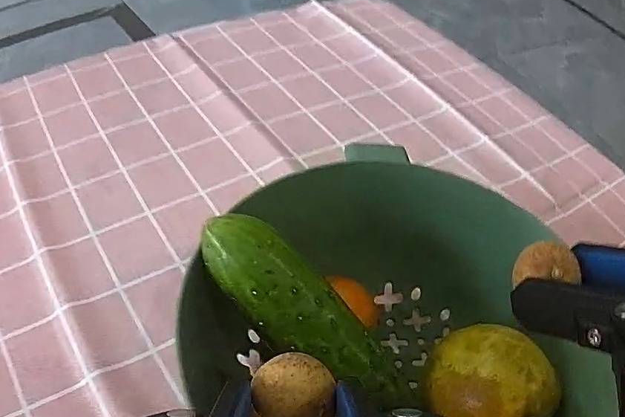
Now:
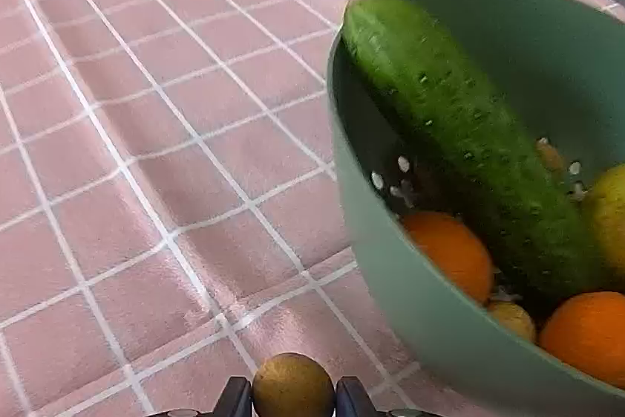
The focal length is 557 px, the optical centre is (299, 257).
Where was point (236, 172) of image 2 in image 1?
[146, 320]
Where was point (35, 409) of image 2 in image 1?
out of view
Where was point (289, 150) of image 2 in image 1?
hidden
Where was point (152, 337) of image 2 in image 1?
out of view
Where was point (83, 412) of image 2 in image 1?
out of view
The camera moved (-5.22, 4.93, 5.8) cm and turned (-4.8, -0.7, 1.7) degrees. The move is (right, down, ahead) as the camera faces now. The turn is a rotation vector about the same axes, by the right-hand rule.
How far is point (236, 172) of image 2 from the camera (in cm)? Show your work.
In image 1: (146, 320)
Lens distortion: small
Without the rotation = (146, 320) rotated by (4.8, 0.7, -1.7) degrees = (155, 277)
Shift in y = 277 − 172 = 105 px
Pixels from centre = 277 − 257 = 20 px
Depth = (focal length × move down − pixels from centre × move ahead) ÷ shift = (557 × 4.93 − 20 × 5.8) ÷ 105 = (2746.01 − 116) ÷ 105 = 2630.01 ÷ 105 = 25.0 cm
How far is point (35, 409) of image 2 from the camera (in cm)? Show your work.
In image 1: out of view, so can't triangulate
Depth ≈ 17.2 cm
